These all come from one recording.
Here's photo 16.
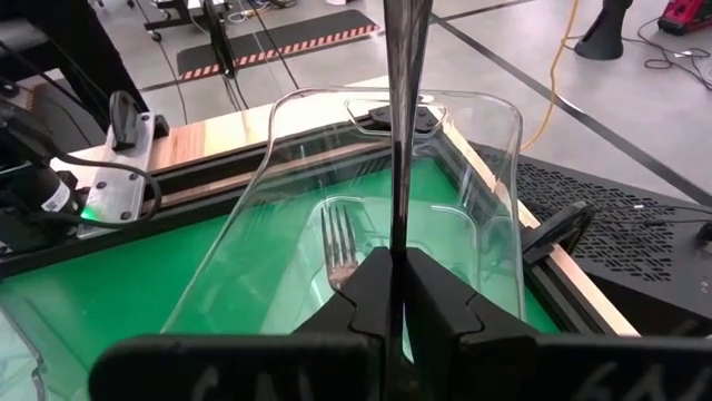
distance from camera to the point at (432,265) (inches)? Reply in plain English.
Seen from the camera, the point at (432,265) lies at a depth of 3.5 inches.
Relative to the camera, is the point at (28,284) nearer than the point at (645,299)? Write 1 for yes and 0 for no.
1
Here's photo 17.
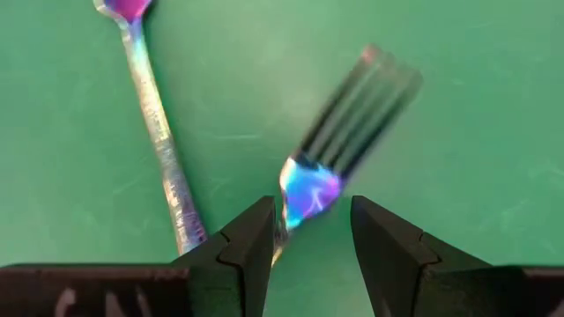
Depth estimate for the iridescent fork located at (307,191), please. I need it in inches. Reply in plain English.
The distance between the camera and the iridescent fork located at (307,191) comes out to 4.8 inches.
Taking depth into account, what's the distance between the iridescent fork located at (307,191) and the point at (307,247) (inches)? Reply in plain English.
The segment joining the iridescent fork located at (307,191) and the point at (307,247) has a length of 1.0 inches.
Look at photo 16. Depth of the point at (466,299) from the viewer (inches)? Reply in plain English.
Seen from the camera, the point at (466,299) lies at a depth of 2.8 inches.
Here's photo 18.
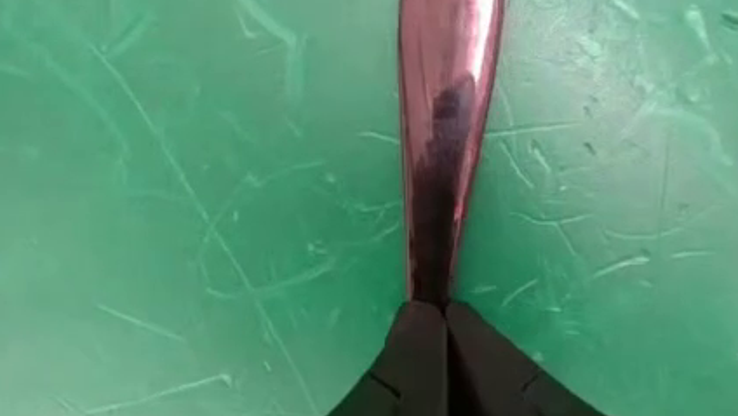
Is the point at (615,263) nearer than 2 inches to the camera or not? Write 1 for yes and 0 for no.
0
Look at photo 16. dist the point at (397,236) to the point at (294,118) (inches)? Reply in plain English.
The estimated distance from the point at (294,118) to the point at (397,236) is 14.2 inches.
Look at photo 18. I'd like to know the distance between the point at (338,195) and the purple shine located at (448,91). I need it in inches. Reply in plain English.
The point at (338,195) and the purple shine located at (448,91) sit about 1.0 inches from each other.
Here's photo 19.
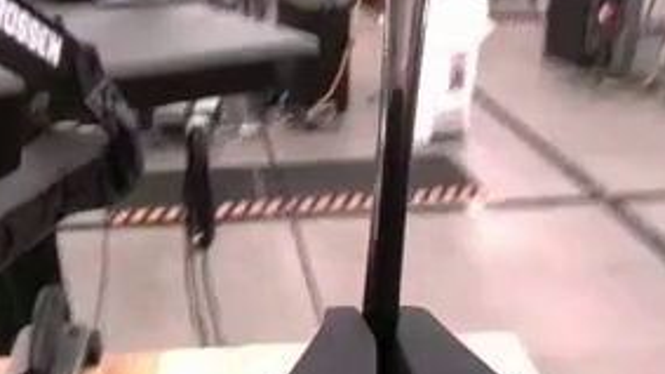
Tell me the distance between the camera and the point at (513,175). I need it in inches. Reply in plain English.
Relative to the camera, the point at (513,175) sits at a depth of 138.3 inches.
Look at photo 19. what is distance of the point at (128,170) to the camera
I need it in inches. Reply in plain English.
The camera sees the point at (128,170) at a depth of 22.6 inches.
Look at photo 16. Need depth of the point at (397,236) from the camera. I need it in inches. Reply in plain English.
From the lens, the point at (397,236) is about 3.9 inches away.
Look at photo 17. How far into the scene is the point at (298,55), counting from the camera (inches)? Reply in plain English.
The scene depth at the point at (298,55) is 5.0 inches.
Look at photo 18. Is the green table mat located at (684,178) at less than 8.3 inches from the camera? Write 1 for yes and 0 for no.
1
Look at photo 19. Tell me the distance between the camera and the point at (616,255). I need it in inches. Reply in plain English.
The camera is separated from the point at (616,255) by 109.8 inches.
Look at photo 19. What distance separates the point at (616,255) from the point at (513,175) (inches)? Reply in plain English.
The straight-line distance between the point at (616,255) and the point at (513,175) is 31.9 inches.
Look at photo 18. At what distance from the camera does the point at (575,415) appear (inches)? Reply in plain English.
From the lens, the point at (575,415) is about 2.4 inches away.
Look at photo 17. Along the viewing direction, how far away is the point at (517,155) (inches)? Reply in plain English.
Along the camera's viewing axis, the point at (517,155) is 5.0 inches out.
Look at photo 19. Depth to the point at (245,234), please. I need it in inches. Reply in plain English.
The distance from the camera to the point at (245,234) is 110.3 inches.
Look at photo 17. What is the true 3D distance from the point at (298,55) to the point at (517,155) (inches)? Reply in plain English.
The actual distance between the point at (298,55) and the point at (517,155) is close to 4.3 inches.
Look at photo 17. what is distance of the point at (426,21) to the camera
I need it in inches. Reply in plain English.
The distance between the lens and the point at (426,21) is 5.1 inches.
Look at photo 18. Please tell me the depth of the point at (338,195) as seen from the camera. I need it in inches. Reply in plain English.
The depth of the point at (338,195) is 3.9 inches.
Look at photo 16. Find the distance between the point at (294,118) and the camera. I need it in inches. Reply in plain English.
The point at (294,118) sits 17.1 inches from the camera.
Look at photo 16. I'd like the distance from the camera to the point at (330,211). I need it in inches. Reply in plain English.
The point at (330,211) sits 13.6 inches from the camera.
